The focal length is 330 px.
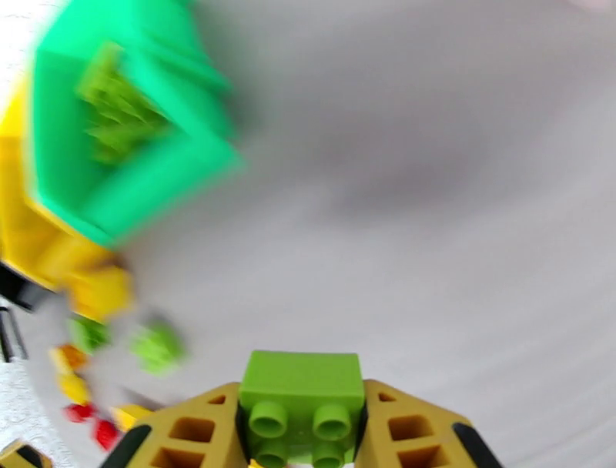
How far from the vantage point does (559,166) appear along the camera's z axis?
120mm

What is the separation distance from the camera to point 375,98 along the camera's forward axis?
5.89 inches

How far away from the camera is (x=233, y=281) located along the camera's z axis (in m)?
0.192

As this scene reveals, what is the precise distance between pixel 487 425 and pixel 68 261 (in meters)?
0.318

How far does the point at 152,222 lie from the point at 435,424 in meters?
0.210

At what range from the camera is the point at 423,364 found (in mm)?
159

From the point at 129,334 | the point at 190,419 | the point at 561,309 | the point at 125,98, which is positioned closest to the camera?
the point at 190,419

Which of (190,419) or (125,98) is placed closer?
(190,419)

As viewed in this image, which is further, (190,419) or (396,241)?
(396,241)

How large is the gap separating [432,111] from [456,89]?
0.060 feet

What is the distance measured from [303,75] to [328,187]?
0.209ft

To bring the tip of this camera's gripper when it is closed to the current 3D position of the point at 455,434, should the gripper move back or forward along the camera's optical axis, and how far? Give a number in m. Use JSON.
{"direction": "back", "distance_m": 0.034}

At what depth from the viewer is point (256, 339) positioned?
0.193 m

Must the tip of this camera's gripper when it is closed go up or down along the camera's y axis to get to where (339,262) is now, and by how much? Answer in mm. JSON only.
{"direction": "up", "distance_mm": 36}

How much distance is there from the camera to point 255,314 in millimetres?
190

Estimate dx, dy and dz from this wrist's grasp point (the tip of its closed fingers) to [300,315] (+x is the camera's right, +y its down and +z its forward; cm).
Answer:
(-0.5, -0.5, 9.0)

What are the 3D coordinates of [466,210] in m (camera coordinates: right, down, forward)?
(0.077, -0.012, 0.142)

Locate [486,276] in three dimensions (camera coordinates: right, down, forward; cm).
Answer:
(8.9, 2.0, 14.2)

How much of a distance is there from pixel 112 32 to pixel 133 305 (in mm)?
227

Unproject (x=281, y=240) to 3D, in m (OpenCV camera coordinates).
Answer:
(-0.014, 0.002, 0.178)

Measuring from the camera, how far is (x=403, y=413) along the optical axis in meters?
0.068

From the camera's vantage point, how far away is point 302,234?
0.568 ft

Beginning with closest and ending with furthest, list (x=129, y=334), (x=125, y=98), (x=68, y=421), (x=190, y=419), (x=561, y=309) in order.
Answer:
(x=190, y=419) → (x=561, y=309) → (x=125, y=98) → (x=129, y=334) → (x=68, y=421)

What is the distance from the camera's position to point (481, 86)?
130 mm

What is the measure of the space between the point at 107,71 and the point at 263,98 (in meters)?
0.118

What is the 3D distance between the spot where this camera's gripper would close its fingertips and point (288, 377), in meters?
0.021
